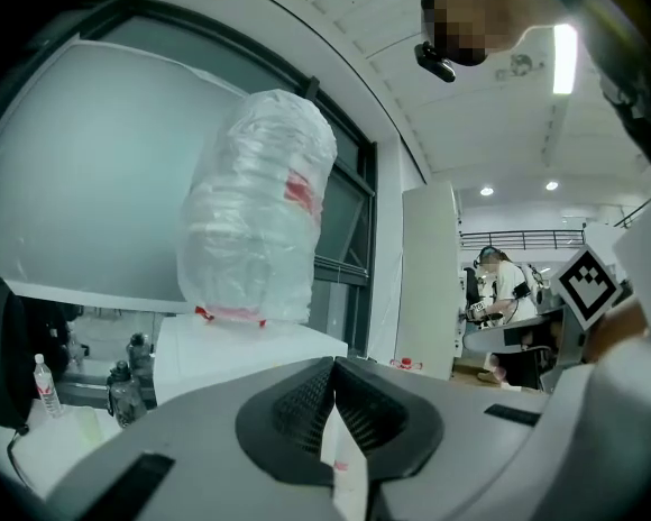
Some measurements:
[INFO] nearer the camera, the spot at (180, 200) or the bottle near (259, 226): bottle near (259, 226)
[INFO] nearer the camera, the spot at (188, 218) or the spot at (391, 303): spot at (188, 218)
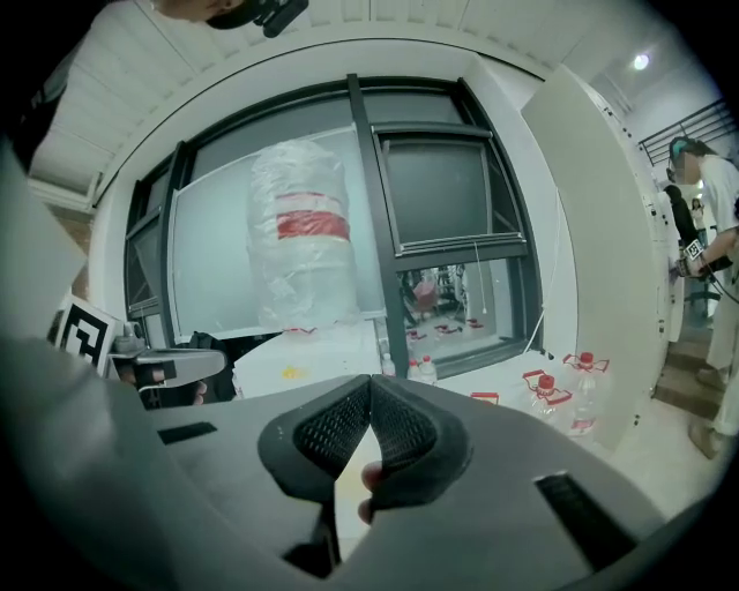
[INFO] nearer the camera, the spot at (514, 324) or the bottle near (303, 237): bottle near (303, 237)
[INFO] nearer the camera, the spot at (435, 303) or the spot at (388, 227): spot at (388, 227)
